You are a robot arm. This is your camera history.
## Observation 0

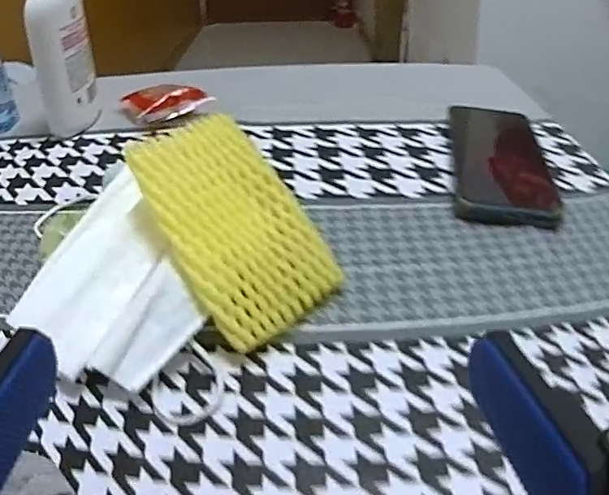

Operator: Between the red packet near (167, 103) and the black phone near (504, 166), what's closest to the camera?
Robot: Going with the black phone.
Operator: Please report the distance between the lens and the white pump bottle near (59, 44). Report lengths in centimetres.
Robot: It's about 36.9 cm away.
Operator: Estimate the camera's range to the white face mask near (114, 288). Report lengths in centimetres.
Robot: 23.4 cm or so.
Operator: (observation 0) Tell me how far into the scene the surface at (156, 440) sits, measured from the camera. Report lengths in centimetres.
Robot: Roughly 19.5 cm.
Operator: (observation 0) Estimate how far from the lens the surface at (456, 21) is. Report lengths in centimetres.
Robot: 139.1 cm.
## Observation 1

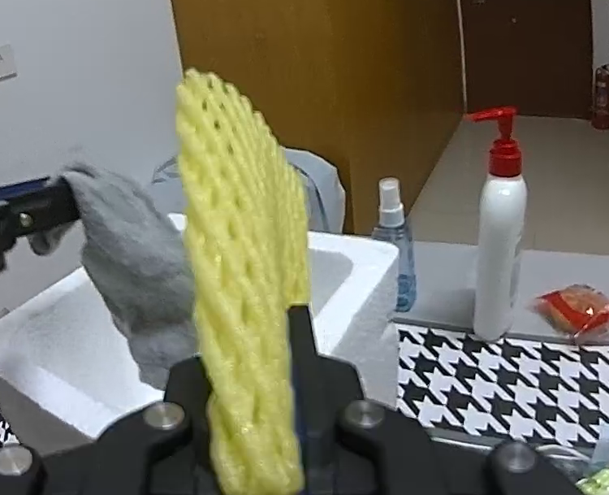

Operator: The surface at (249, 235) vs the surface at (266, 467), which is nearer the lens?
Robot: The surface at (266, 467), I think.
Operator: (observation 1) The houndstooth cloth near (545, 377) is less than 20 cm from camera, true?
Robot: no
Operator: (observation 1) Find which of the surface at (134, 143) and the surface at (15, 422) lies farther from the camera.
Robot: That's the surface at (134, 143).
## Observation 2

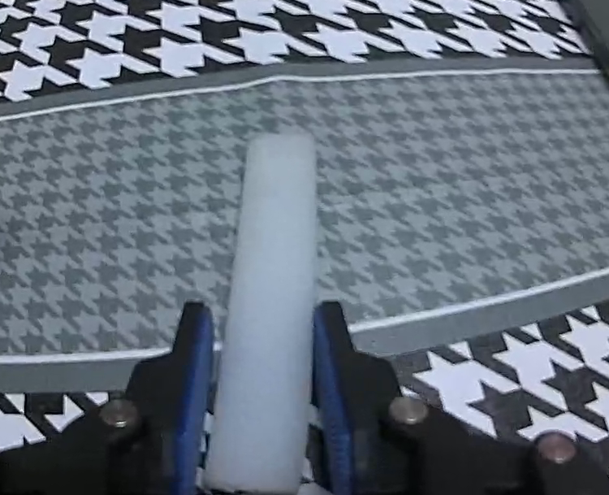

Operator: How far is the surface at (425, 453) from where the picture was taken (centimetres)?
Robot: The surface at (425, 453) sits about 7.5 cm away.
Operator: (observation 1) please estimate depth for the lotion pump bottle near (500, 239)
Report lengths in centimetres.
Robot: 38.0 cm or so.
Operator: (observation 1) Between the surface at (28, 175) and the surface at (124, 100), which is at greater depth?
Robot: The surface at (124, 100) lies farther out.
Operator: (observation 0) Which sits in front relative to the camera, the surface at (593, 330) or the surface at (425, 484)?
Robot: The closer one is the surface at (425, 484).
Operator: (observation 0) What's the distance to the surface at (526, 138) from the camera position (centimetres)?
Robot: I'd estimate 38.1 cm.
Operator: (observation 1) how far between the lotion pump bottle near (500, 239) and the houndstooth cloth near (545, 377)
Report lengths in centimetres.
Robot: The distance is about 12.4 cm.
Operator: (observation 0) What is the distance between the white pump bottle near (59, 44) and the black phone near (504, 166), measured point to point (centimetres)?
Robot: The distance is about 38.1 cm.
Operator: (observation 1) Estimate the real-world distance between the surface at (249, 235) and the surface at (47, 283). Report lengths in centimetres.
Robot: It comes to 138.0 cm.
